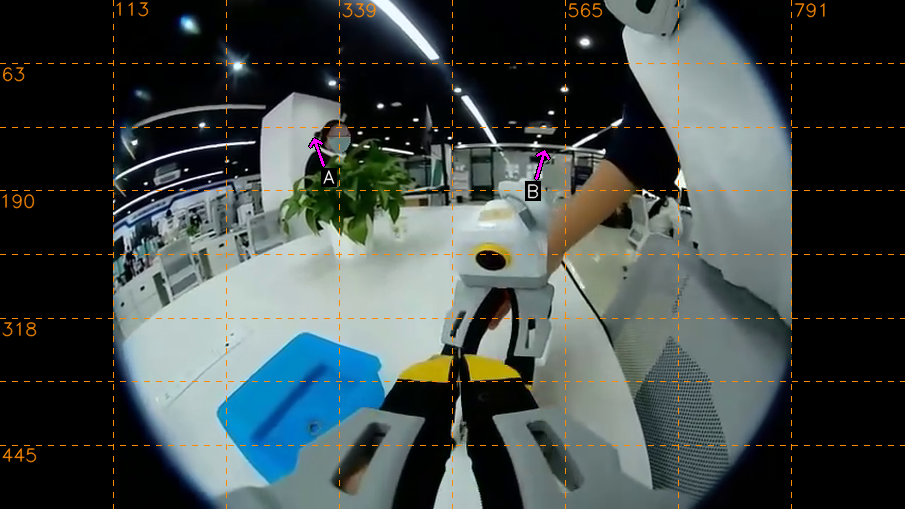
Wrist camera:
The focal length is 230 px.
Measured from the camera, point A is 2.50 m away.
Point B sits 5.10 m from the camera.
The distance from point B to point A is 5.21 m.
